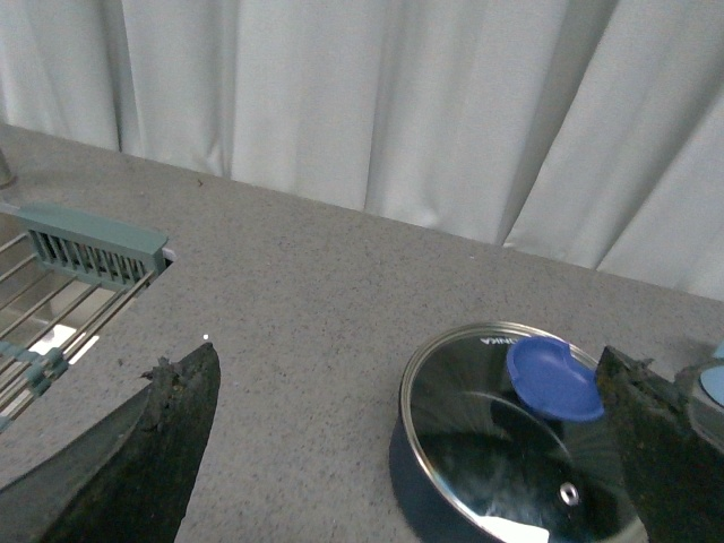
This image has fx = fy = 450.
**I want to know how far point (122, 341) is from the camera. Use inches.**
About 16.5 in.

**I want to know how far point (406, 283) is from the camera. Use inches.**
About 20.8 in.

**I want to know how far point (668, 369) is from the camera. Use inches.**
About 18.6 in.

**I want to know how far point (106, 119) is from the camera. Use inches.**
About 26.4 in.

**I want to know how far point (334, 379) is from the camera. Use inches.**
About 16.1 in.

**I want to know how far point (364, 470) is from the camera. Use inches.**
About 13.6 in.

